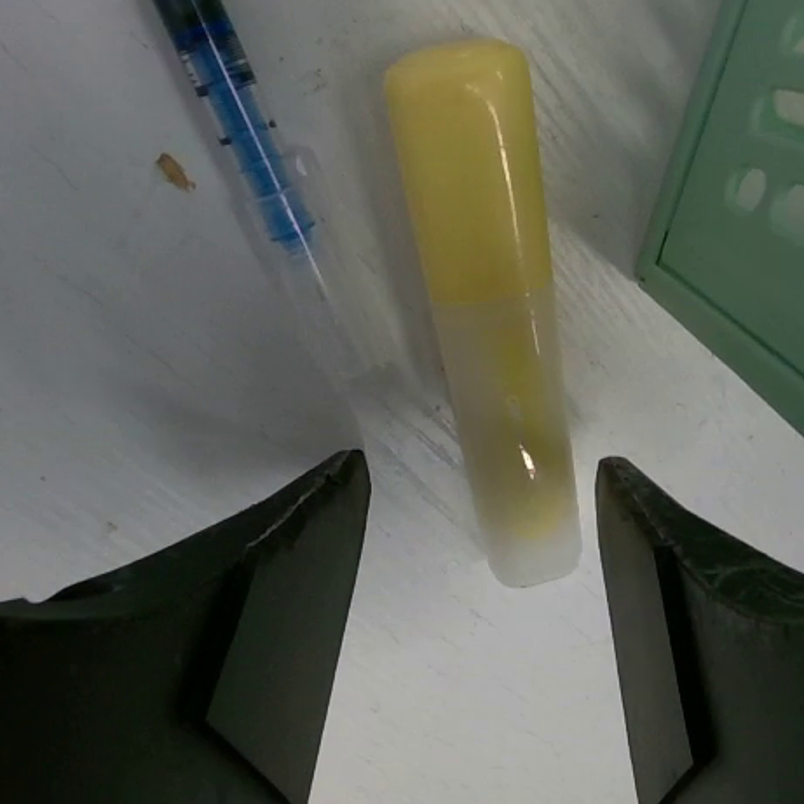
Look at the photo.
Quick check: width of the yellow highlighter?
About 24 millimetres.
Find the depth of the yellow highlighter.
It's 118 millimetres away.
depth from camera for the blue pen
It's about 113 millimetres away.
